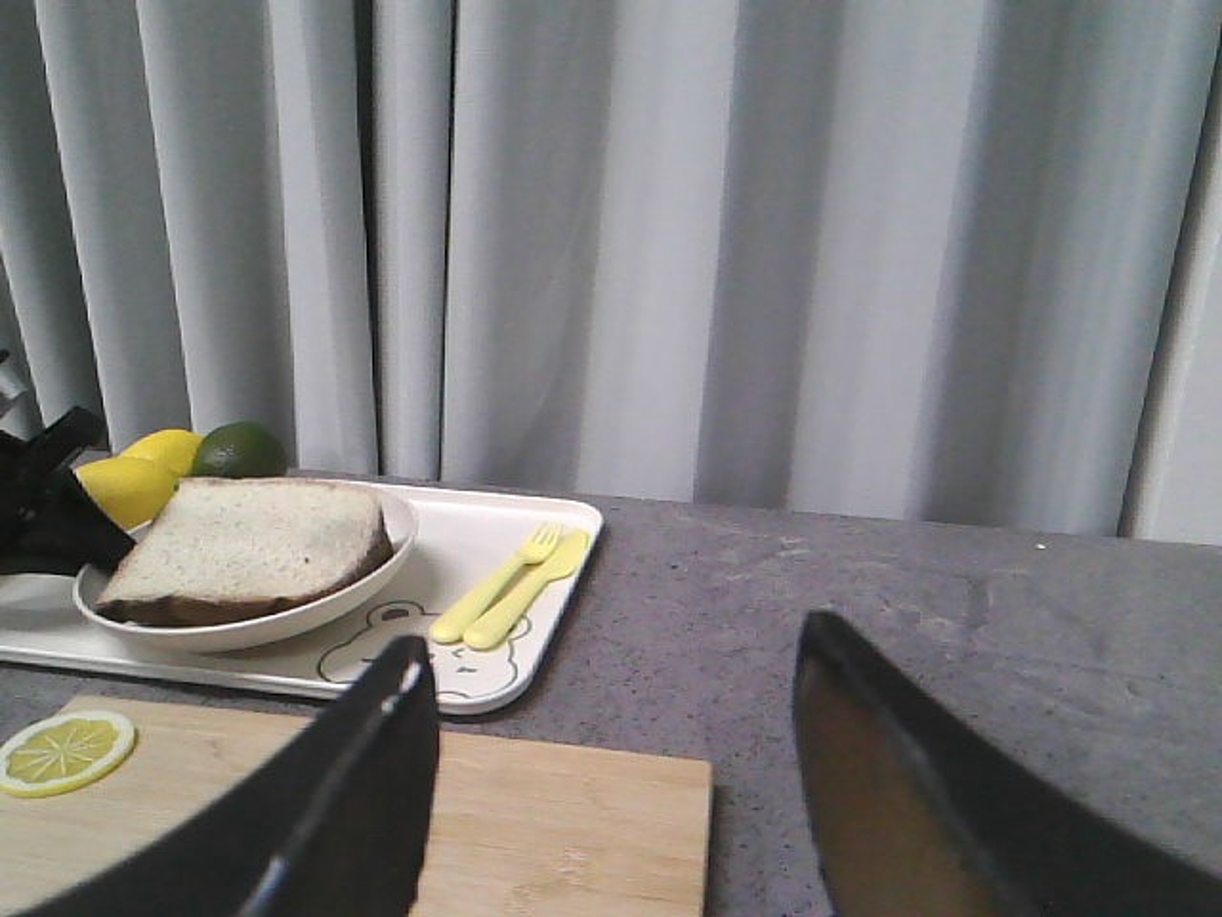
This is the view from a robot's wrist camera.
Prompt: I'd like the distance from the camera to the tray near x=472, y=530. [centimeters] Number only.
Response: 70.8

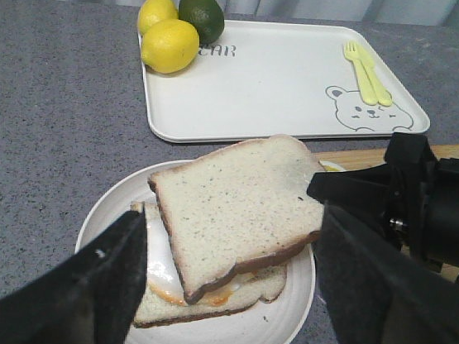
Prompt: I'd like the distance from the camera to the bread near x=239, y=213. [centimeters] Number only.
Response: 31.2

